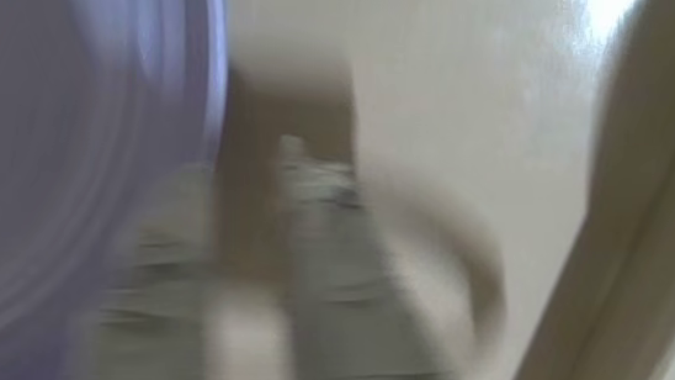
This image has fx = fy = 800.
### Could you estimate how far the point at <655, 270> is from the camera (inches)? Tell me briefly.
Approximately 6.2 in.

### Looking at this photo, what's the depth of the point at <51, 306> (inches)? Tell me briefly.
6.5 in.

### How much distance separates the camera from the point at <48, 105> (inches)? Tell me briefly.
About 6.2 in from the camera.

### Is the point at <563, 33> less than 4 in away from where the picture was taken? Reply YES or NO.
NO

### Find the depth of the point at <250, 279>. Answer in inches. Tell me briefly.
Depth: 6.9 in.

### What is the depth value of the point at <67, 252> (inches)? Tell me briefly.
6.4 in.

